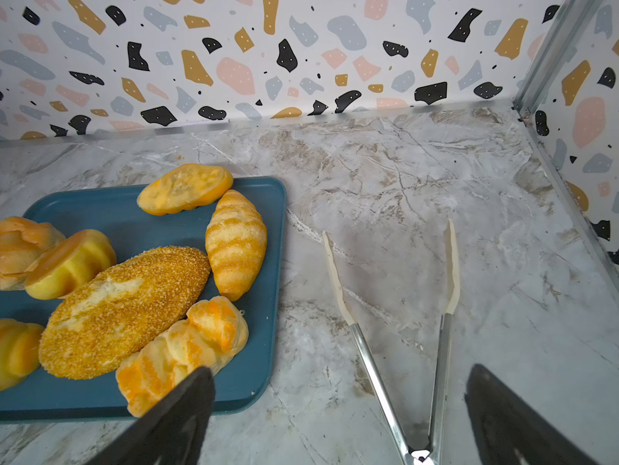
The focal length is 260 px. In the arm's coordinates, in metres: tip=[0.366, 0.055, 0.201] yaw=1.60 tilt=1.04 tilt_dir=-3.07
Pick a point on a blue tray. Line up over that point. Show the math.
Blue tray: at (48, 398)
Spot straight below the gripper: (353, 398)
Error right in the image ~ -0.309 m
Error up in the image ~ 0.003 m
Image right, in the arm's axes = (cos(yaw), sin(yaw)) = (cos(1.60), sin(1.60)) = (-0.029, 1.000)
Image up, in the arm's axes = (-sin(yaw), cos(yaw)) = (-1.000, -0.029)
Move = error right * image right + error up * image up = -0.309 * (-0.029, 1.000) + 0.003 * (-1.000, -0.029) = (0.006, -0.309) m
Goal = tip + move = (0.366, 0.055) + (0.006, -0.309) = (0.372, -0.254) m
Length of the move = sqrt(0.006**2 + (-0.309)**2) = 0.309 m
Already lined up (within 0.02 m)? 0.309 >= 0.02, so no
